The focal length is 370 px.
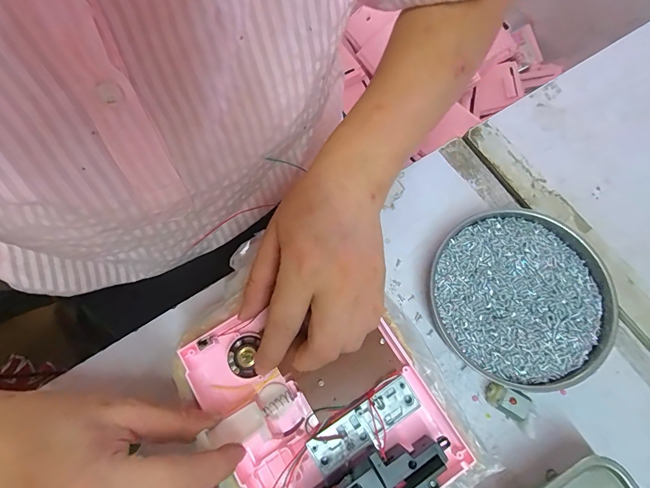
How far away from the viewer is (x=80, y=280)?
0.995ft

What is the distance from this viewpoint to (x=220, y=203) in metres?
0.27

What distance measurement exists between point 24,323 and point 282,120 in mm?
718

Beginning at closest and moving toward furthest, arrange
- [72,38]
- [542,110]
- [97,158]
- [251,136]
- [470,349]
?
[72,38] → [97,158] → [251,136] → [470,349] → [542,110]

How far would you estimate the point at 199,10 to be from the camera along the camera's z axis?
17.4 cm

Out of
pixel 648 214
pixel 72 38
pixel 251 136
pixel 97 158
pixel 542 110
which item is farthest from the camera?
pixel 542 110

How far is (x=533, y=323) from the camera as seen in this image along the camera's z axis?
11.19 inches

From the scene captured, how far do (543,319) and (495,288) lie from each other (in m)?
0.04

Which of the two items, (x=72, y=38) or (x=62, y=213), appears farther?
(x=62, y=213)

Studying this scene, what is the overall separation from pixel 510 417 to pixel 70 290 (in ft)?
1.18

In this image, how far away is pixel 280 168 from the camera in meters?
0.31

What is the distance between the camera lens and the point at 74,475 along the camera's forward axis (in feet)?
0.51

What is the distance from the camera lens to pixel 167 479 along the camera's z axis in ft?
0.56

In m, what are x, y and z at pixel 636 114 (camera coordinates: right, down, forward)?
(0.292, -0.122, 0.346)

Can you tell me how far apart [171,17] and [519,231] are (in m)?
0.28

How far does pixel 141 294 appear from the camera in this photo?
35.89 inches

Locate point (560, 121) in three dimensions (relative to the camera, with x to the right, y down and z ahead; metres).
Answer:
(0.223, -0.116, 0.349)

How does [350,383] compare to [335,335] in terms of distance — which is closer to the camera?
[335,335]

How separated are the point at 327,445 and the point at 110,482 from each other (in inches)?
4.90

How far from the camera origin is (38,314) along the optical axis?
2.309 ft

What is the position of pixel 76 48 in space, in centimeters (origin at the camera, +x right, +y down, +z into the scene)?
(-11.2, -8.8, 16.6)

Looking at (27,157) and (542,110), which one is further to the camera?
(542,110)

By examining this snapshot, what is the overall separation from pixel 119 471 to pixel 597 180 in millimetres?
405
